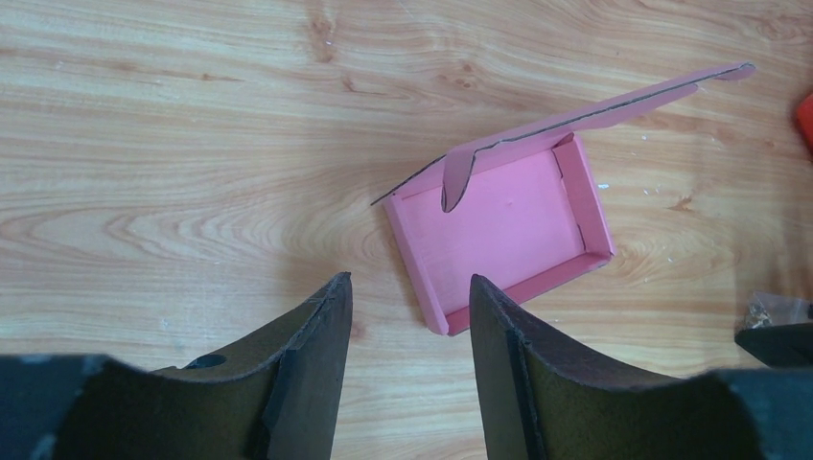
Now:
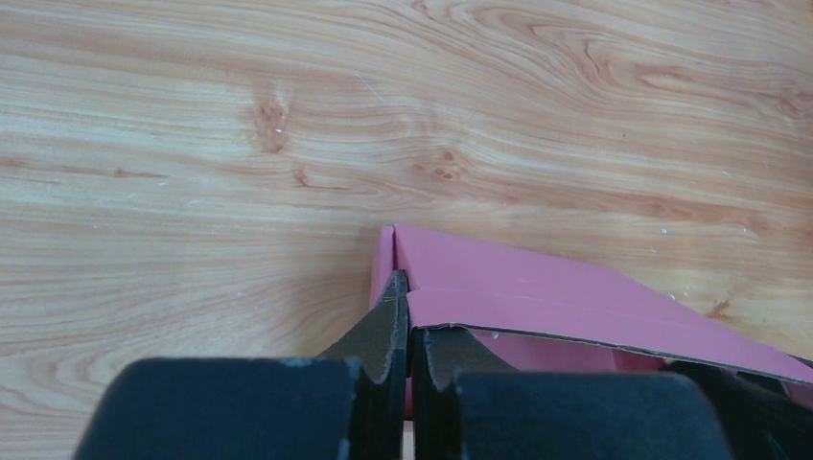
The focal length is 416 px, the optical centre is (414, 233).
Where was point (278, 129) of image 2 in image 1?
[328, 42]
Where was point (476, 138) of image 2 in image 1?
[491, 53]
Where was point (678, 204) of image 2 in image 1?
[658, 115]
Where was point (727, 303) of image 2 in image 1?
[690, 199]
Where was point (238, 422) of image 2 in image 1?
on the gripper
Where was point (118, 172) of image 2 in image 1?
[204, 76]
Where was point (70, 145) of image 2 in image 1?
[165, 52]
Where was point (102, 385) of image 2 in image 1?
[211, 240]
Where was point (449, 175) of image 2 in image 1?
[467, 85]
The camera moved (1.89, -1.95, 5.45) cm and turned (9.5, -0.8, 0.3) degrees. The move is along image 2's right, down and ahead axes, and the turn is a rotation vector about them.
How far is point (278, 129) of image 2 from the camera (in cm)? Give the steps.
In image 1: (328, 42)
Lens distortion: small
Without the rotation = (328, 42) rotated by (-9.5, 0.8, -0.3) degrees = (338, 121)
Parallax in x = 338 − 278 = 60 px
Pixels from centre = 338 − 414 = -76 px
Depth = (focal length × move right − pixels from centre × move ahead) ÷ parallax = (416 × 1.89 − (-76) × 5.45) ÷ 60 = (786.24 − (-414.2)) ÷ 60 = 1200.44 ÷ 60 = 20.0 cm
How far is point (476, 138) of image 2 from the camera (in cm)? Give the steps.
In image 1: (491, 53)
Lens distortion: small
Without the rotation = (491, 53) rotated by (-9.5, 0.8, -0.3) degrees = (492, 129)
Parallax in x = 492 − 476 = 16 px
Pixels from centre = 492 − 414 = 78 px
Depth = (focal length × move right − pixels from centre × move ahead) ÷ parallax = (416 × 1.89 − 78 × 5.45) ÷ 16 = (786.24 − 425.1) ÷ 16 = 361.14 ÷ 16 = 22.6 cm
